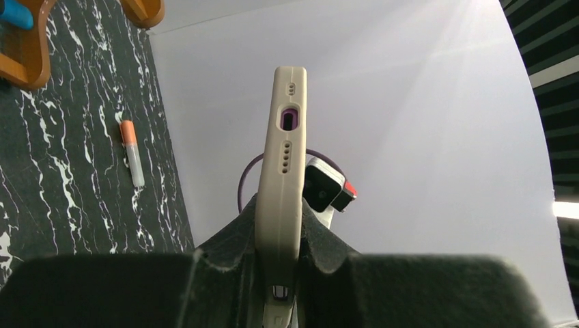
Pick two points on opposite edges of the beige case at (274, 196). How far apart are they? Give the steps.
Physical span ≈ 1.3 cm
Edges: (257, 195), (301, 198)
Span in the image = √((301 − 257)² + (198 − 195)²) = 44 px
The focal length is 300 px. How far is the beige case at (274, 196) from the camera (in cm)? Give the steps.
Depth = focal length × physical span ÷ span in the image = 300 × 1.3 ÷ 44 = 8.9 cm
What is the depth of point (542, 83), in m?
1.887
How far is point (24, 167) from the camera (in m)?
0.302
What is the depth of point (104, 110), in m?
0.478
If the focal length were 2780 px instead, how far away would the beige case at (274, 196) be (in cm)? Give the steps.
Depth = focal length × physical span ÷ span in the image = 2780 × 1.3 ÷ 44 = 82.1 cm
